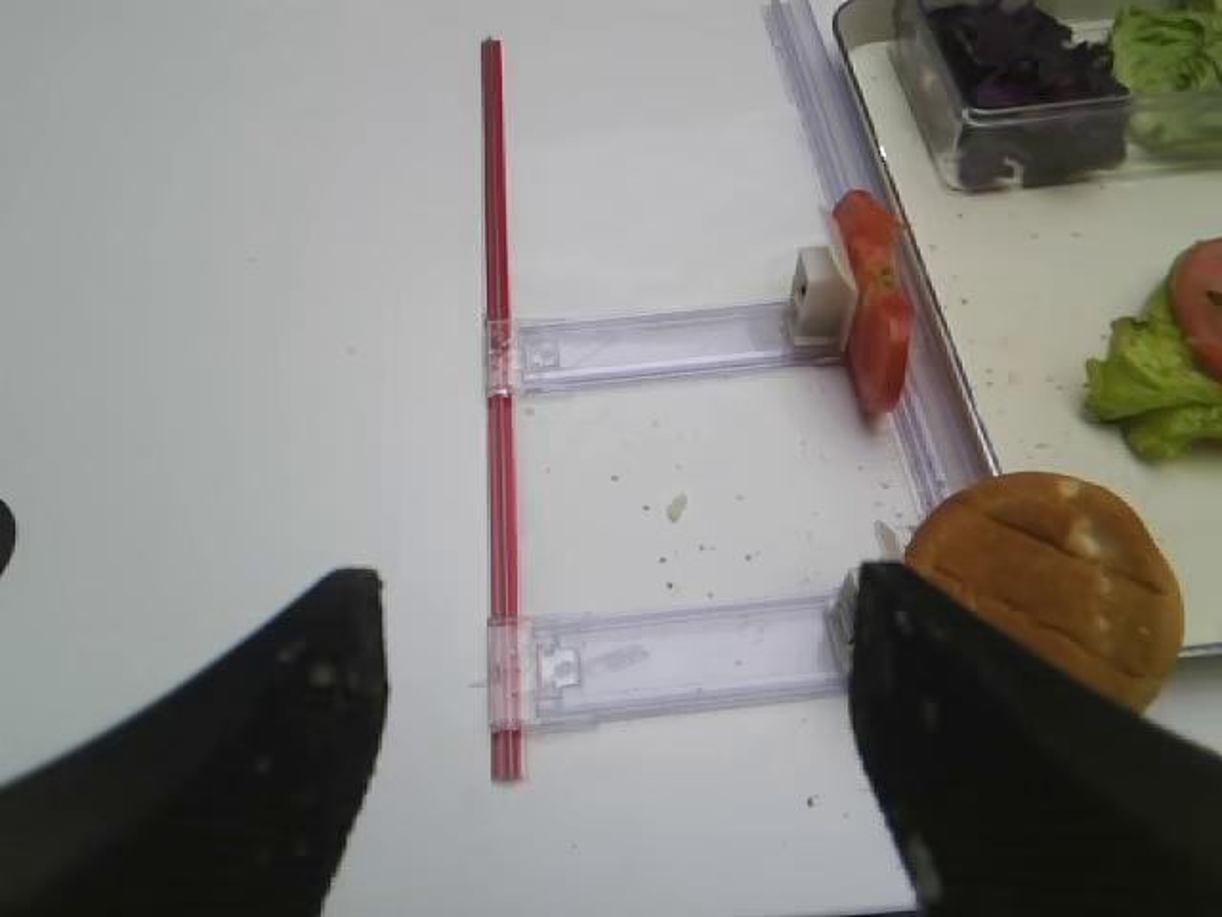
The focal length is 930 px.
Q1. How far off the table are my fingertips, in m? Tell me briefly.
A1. The drop is 0.211 meters.

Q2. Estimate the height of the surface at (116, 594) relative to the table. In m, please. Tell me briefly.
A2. It's 0.000 meters up.

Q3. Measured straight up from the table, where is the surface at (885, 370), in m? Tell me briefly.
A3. It's 0.045 meters up.

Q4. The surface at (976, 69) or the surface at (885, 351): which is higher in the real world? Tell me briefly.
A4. The surface at (885, 351) is higher.

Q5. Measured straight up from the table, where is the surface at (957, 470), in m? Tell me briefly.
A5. It's 0.000 meters up.

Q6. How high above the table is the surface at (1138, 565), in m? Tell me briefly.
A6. It's 0.067 meters up.

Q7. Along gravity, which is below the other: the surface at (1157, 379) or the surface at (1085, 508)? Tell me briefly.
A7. The surface at (1157, 379) is lower.

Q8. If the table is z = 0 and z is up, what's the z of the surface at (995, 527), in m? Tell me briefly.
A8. It's 0.046 meters up.

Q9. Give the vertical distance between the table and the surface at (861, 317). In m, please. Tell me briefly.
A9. Its height is 0.038 meters.

